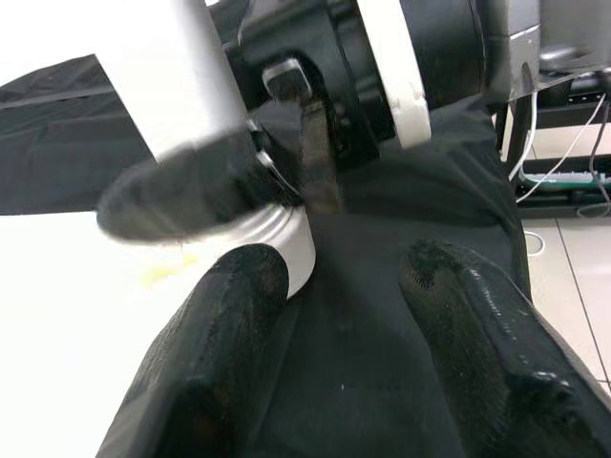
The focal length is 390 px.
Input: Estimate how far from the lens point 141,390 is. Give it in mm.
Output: about 58 millimetres
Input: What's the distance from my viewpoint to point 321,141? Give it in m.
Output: about 0.105 metres
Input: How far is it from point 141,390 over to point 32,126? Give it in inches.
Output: about 16.0 inches
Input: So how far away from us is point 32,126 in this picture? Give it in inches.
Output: about 14.4 inches
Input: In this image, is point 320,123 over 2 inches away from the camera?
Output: yes
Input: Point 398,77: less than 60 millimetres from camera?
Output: no
